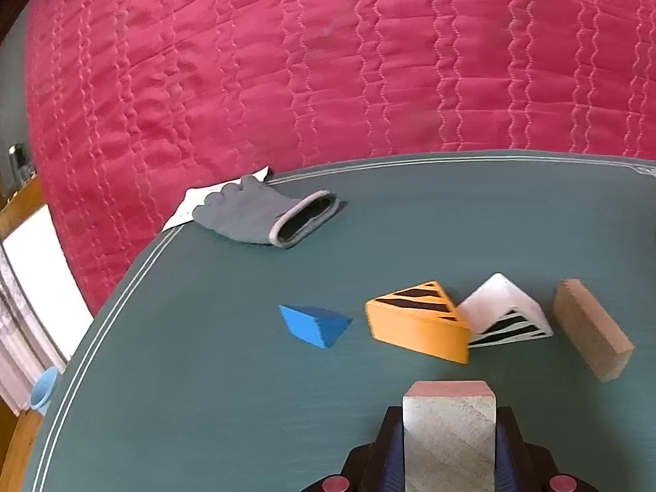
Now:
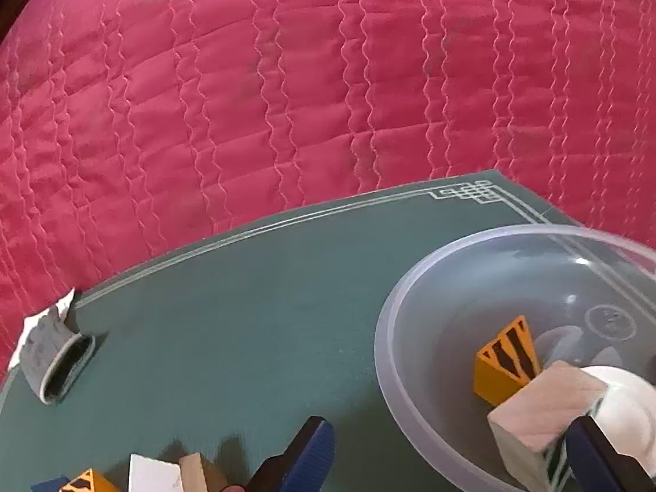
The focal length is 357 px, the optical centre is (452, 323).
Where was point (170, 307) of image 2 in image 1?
[429, 194]
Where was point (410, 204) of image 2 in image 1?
[618, 170]
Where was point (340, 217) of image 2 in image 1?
[567, 166]
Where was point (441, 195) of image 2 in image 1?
[640, 171]
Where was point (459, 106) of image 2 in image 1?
[653, 104]
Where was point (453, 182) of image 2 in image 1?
[643, 163]
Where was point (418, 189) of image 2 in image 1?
[620, 161]
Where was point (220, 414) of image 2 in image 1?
[541, 272]
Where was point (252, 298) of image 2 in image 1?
[525, 203]
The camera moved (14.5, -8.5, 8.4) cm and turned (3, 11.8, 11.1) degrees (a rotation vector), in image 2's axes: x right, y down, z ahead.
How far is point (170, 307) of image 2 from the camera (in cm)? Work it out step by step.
In image 1: (429, 194)
Lens distortion: too large to triangulate
Depth by eye ≈ 25.5 cm
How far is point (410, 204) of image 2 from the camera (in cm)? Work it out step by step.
In image 1: (618, 170)
Lens distortion: too large to triangulate
Depth by eye ≈ 38.2 cm
